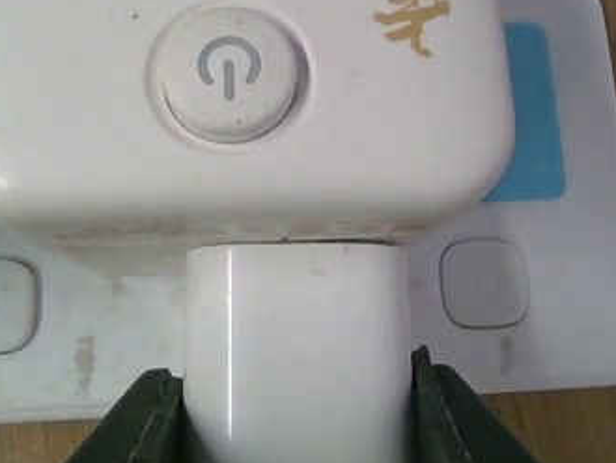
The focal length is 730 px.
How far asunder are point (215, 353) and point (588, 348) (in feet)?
0.25

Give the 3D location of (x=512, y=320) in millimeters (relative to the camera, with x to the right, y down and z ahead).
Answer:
(35, 15, 128)

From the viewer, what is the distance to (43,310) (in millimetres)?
120

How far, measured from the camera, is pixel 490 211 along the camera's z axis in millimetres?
129

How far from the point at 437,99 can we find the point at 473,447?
0.03m

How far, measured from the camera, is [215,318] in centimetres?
8.1

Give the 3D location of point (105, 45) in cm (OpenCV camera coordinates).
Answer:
(-1.9, -1.7, 6.7)

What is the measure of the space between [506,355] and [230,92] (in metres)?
0.08

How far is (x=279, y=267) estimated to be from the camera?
0.266 feet

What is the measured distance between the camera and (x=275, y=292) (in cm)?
8.1

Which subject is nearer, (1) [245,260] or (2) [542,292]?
(1) [245,260]

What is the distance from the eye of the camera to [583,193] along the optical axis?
0.433 feet

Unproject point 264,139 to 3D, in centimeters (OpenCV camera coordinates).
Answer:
(-0.4, -0.9, 6.7)

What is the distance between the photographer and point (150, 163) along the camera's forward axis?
0.215 feet

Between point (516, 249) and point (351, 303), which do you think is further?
point (516, 249)

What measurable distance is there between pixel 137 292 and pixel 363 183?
6.5cm

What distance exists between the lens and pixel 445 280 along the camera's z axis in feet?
0.42

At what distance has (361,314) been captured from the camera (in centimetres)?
8.1

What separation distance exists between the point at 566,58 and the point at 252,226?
90mm

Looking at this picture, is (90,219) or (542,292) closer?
(90,219)

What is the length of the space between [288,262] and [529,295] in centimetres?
6.3
